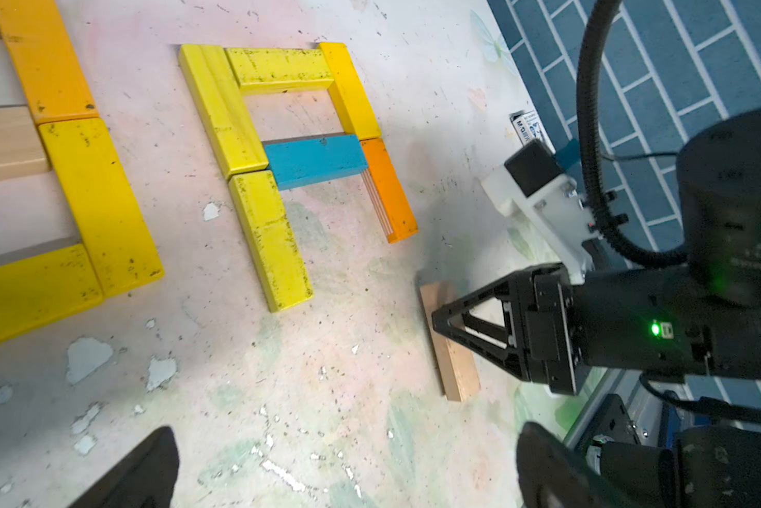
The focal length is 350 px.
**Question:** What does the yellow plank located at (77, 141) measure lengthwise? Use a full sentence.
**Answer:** The longest side of the yellow plank located at (77, 141) is approximately 9 cm.

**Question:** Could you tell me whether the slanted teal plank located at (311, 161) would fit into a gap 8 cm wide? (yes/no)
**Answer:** Yes

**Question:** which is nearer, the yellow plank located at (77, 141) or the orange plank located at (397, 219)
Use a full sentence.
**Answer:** The yellow plank located at (77, 141) and the orange plank located at (397, 219) differ in depth, and the closer of them is the yellow plank.

